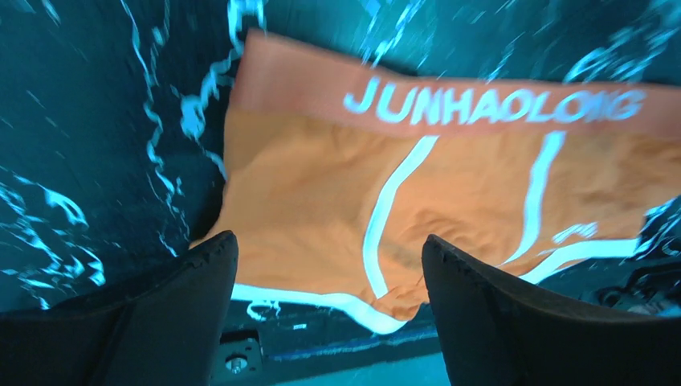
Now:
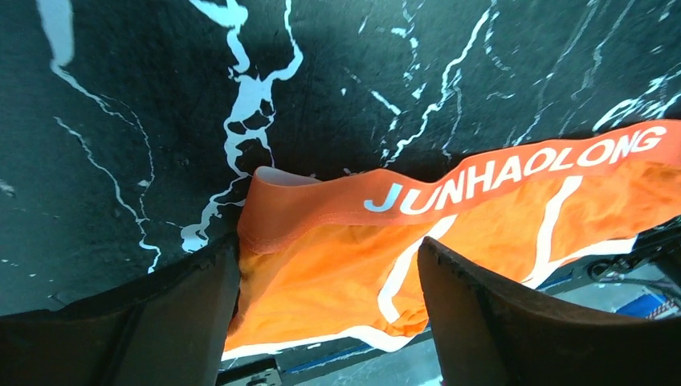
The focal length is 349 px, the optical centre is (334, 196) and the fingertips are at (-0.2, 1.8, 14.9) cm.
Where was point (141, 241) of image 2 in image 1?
[147, 107]
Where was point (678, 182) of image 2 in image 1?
[664, 161]
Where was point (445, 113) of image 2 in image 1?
[419, 22]
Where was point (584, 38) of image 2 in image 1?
out of view
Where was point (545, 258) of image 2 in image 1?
[535, 230]
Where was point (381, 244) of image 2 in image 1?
[361, 156]
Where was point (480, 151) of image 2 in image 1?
[456, 76]
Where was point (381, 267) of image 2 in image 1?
[363, 192]
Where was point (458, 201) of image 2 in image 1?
[435, 123]
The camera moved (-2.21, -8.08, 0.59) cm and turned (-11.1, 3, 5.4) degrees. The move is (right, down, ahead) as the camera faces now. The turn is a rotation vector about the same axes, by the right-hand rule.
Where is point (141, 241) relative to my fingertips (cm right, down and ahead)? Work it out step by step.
Match in image 1: (147, 107)
Lens distortion: small
With the camera's turn undone = (147, 107) rotated by (11.1, -3, -5.4) degrees = (97, 48)
Shift in y = 48 − 241 = -193 px
Pixels from centre = 48 − 196 = -148 px
Depth = (focal length × move down − pixels from centre × move ahead) ÷ shift = (349 × (-8.08) − (-148) × 0.59) ÷ (-193) = (-2819.92 − (-87.32)) ÷ (-193) = -2732.6 ÷ (-193) = 14.2 cm
Right of the camera = (x − centre x) × depth ÷ focal length = (141 − 334) × 14.2 ÷ 349 = -7.9 cm
Down from the camera = (y − centre y) × depth ÷ focal length = (241 − 196) × 14.2 ÷ 349 = 1.8 cm
From the fingertips = (right, down, depth) − fingertips = (-7.9, 1.8, 14.2) − (-0.2, 1.8, 14.9) = (-7.7, 0.0, -0.7) cm
Between the fingers? no
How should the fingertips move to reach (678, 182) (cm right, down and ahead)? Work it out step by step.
Match in image 1: (664, 161)
Lens distortion: small
With the camera's turn undone = (664, 161) rotated by (11.1, -3, -5.4) degrees = (637, 63)
Shift in y = 63 − 182 = -119 px
Pixels from centre = 63 − 196 = -133 px
Depth = (focal length × move down − pixels from centre × move ahead) ÷ shift = (349 × (-8.08) − (-133) × 0.59) ÷ (-119) = (-2819.92 − (-78.47)) ÷ (-119) = -2741.45 ÷ (-119) = 23.0 cm
Right of the camera ≈ 23.1 cm
Down from the camera ≈ -0.9 cm
From the fingertips = (right, down, depth) − fingertips = (23.1, -0.9, 23.0) − (-0.2, 1.8, 14.9) = (23.3, -2.7, 8.1) cm
Between the fingers? no
